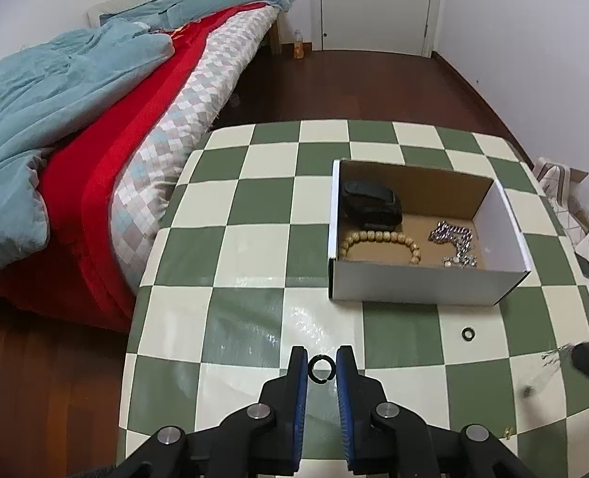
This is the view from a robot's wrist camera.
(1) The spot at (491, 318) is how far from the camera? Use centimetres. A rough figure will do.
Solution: About 24 cm
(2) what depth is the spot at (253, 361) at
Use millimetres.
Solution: About 242 mm
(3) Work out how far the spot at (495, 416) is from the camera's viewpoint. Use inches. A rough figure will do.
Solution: About 7 in
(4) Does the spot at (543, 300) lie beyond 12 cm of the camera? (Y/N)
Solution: Y
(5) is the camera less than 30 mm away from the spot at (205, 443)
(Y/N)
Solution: N
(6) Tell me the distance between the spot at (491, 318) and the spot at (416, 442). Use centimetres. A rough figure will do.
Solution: About 25 cm
